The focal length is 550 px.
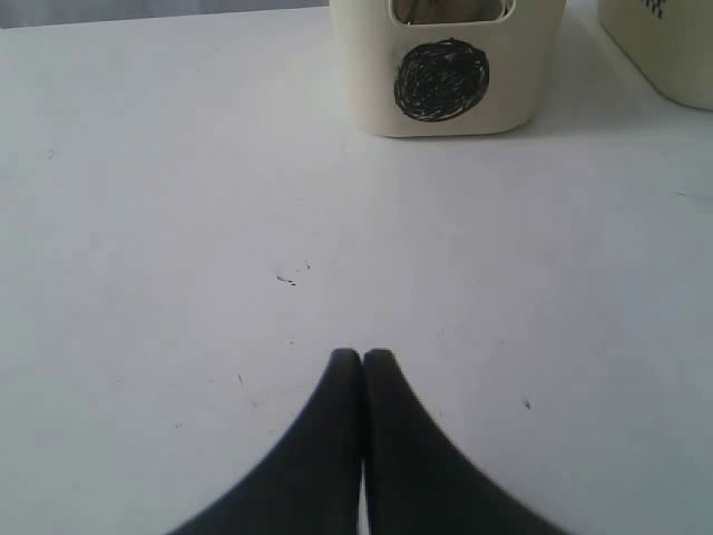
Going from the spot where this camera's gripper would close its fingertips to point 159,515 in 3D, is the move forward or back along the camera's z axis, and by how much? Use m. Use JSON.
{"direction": "forward", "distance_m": 0.103}

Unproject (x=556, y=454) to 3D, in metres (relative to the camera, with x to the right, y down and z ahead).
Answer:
(0.085, 0.089, 0.233)

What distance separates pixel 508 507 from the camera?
0.212 feet

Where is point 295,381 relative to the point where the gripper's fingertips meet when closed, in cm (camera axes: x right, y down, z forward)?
(-3.0, 3.5, 14.7)

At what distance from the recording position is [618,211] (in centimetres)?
35.2

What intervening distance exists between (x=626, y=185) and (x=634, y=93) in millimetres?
139

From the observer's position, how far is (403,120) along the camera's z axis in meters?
0.41

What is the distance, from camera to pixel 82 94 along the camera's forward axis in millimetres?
515

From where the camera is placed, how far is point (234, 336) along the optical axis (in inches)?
11.40

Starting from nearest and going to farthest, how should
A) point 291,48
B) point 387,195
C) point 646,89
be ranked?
1. point 387,195
2. point 646,89
3. point 291,48

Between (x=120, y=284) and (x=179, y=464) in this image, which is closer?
(x=179, y=464)

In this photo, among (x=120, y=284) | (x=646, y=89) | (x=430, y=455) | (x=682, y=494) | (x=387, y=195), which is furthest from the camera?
(x=646, y=89)

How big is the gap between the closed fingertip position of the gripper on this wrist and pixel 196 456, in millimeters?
152

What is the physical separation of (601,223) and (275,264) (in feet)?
0.67

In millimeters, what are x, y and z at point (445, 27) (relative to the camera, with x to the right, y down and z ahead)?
(59, -140, 359)

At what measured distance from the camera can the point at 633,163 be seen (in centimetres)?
39.2

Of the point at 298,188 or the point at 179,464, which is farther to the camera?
the point at 298,188

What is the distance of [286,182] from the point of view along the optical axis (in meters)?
0.39

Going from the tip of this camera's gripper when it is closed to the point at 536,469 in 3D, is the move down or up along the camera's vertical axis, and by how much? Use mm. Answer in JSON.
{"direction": "down", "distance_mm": 62}

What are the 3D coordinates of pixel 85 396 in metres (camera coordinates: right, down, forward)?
(-0.129, 0.074, 0.266)

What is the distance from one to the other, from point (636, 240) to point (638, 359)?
0.09 metres

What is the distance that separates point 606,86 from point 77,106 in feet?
1.53

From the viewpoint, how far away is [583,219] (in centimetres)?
34.8

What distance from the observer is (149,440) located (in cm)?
24.7

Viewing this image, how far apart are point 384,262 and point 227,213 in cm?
11.7

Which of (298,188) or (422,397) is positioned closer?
(422,397)

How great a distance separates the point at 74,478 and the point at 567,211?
1.008ft
